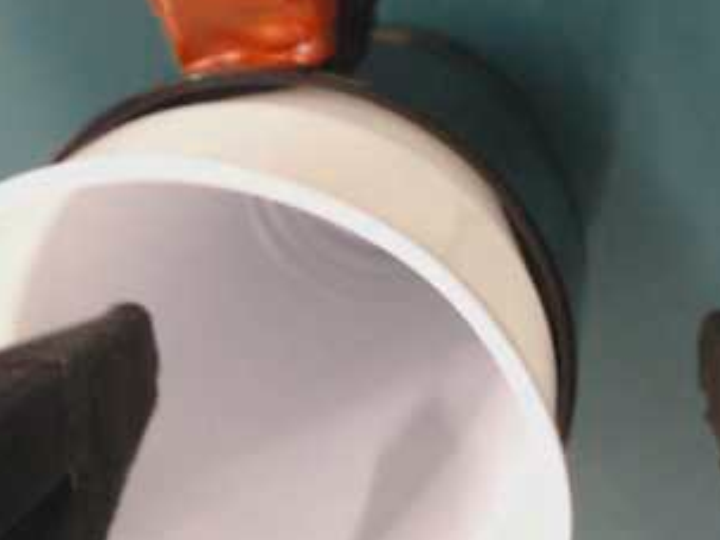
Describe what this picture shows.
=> A close-up view shows a white cup tilted in front of a cream-lined round container with a dark rim, with a shiny orange-red piece at the top and dark gripper fingers at the edges.
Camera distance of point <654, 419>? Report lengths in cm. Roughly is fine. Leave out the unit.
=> 24
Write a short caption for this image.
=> A gripper's close-up view of a white cup against a dark-rimmed round container.
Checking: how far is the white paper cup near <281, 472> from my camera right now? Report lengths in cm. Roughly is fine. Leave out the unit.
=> 21
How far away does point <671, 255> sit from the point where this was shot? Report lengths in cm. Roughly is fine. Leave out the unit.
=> 23
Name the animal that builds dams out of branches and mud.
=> The beaver.
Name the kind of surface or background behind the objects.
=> The background is a plain teal or blue-green surface.
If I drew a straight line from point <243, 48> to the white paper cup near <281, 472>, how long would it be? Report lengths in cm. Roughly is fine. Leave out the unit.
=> 6
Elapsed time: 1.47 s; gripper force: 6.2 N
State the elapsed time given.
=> The elapsed time is 1.47 s.
